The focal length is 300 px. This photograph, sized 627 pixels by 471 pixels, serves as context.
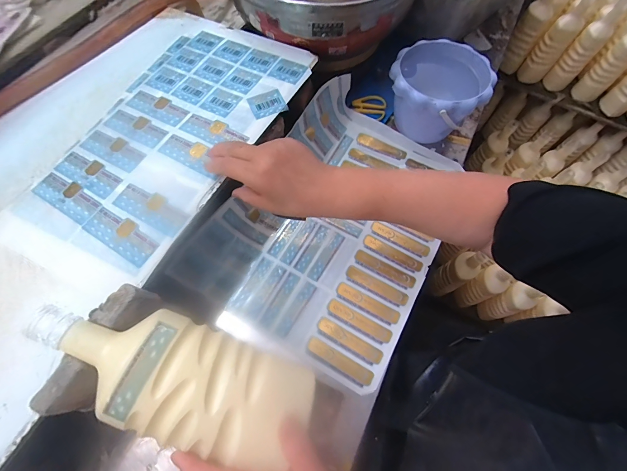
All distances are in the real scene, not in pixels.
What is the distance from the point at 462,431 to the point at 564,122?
1215 mm

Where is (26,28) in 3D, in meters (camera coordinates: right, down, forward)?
(-0.461, -0.332, 0.482)

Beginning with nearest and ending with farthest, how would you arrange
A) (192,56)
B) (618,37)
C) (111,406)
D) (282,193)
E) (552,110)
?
1. (111,406)
2. (282,193)
3. (192,56)
4. (618,37)
5. (552,110)

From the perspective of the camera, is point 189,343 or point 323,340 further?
point 323,340

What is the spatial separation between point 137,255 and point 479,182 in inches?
14.98

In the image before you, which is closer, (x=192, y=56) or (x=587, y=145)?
(x=192, y=56)

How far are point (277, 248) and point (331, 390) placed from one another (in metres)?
0.210

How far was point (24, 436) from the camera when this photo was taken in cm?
26.6

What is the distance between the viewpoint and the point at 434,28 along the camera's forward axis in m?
0.611

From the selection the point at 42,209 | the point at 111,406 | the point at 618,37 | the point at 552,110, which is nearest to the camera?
the point at 111,406

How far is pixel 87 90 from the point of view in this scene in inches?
17.65

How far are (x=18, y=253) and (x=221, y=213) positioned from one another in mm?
226

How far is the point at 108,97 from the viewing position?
438 millimetres

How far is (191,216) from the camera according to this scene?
34.5 cm

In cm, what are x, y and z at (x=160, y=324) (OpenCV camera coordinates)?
(-13.8, 8.1, 27.1)

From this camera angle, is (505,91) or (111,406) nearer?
(111,406)

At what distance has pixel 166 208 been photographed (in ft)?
1.156

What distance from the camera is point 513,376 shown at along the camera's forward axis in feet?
0.775

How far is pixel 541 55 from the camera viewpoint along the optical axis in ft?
3.056

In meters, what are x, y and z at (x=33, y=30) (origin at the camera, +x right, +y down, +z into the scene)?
(-0.451, -0.330, 0.484)

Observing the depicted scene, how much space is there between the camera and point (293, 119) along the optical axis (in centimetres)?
44.5

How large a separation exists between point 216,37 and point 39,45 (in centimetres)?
28.7

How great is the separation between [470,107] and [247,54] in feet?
1.128
